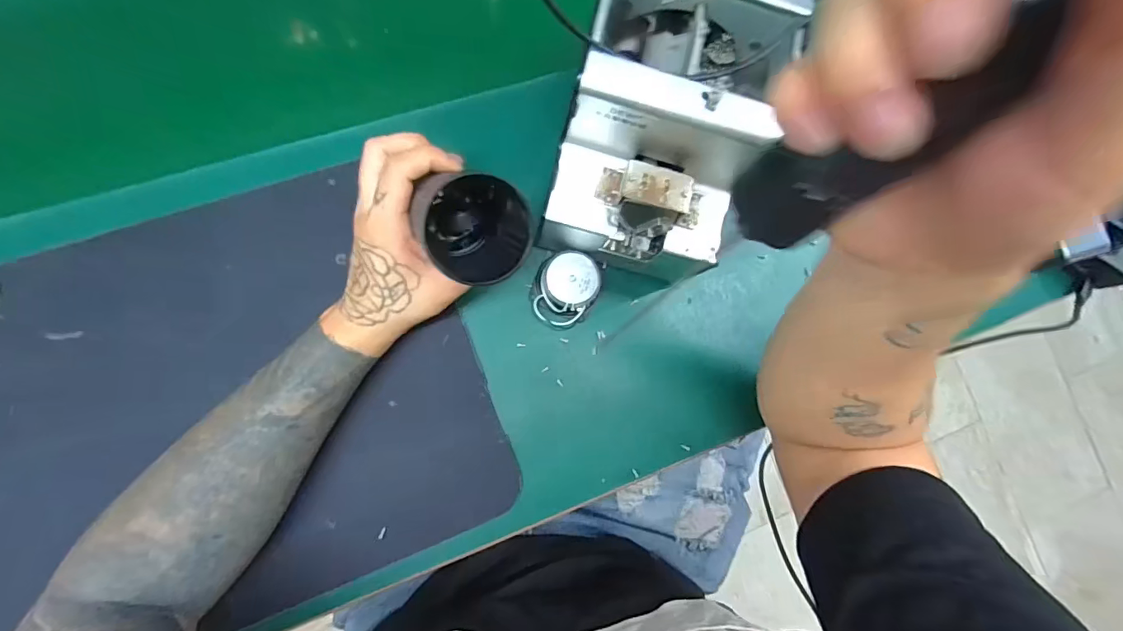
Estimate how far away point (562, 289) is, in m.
0.361
